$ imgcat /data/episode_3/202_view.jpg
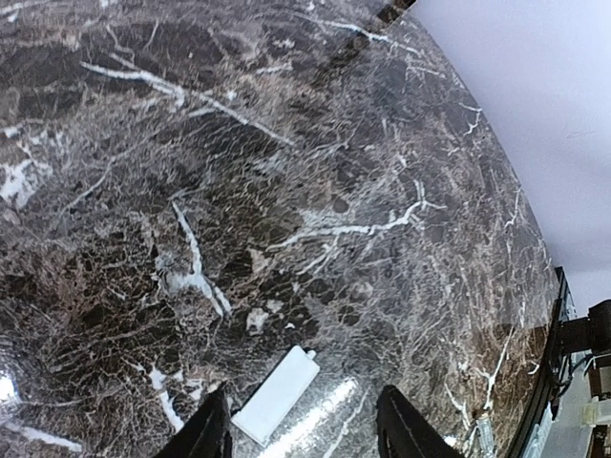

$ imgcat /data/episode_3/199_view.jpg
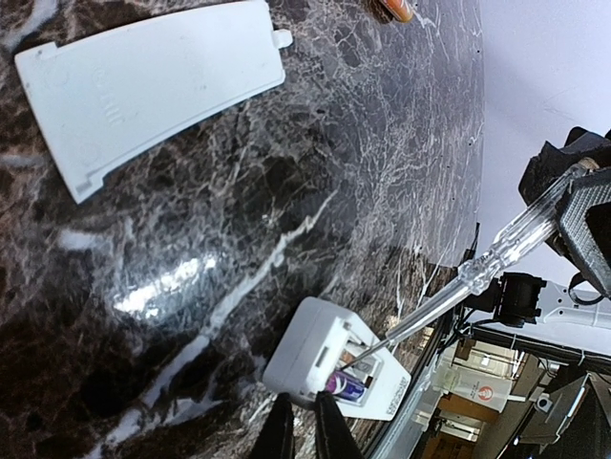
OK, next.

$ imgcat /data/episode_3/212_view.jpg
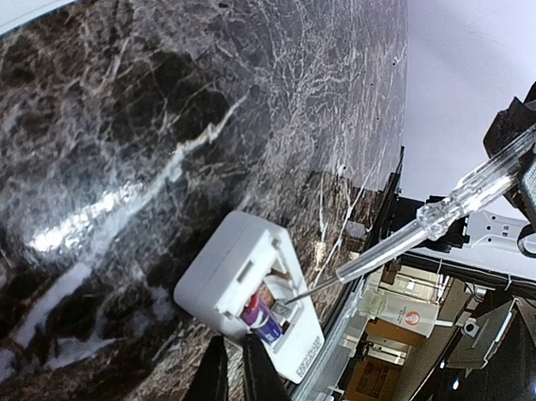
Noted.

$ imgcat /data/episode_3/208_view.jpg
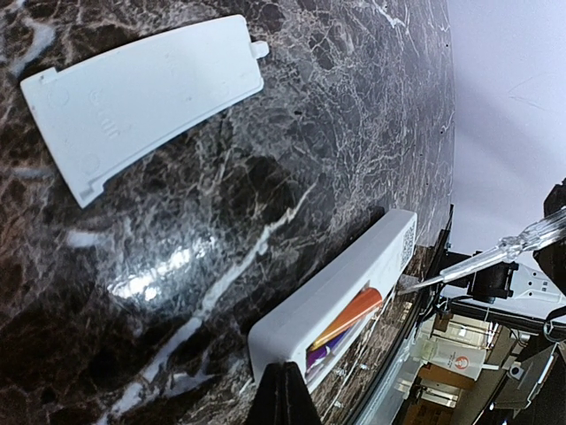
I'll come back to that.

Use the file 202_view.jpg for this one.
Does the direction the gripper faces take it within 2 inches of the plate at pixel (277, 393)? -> no
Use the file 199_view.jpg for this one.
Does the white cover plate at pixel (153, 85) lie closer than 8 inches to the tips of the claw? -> yes
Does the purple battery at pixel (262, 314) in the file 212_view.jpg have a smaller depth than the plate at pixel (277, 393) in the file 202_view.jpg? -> yes
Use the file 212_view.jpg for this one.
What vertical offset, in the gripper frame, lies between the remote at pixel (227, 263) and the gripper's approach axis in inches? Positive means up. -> +1.2
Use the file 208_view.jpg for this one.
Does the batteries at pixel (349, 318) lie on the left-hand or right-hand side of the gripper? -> right
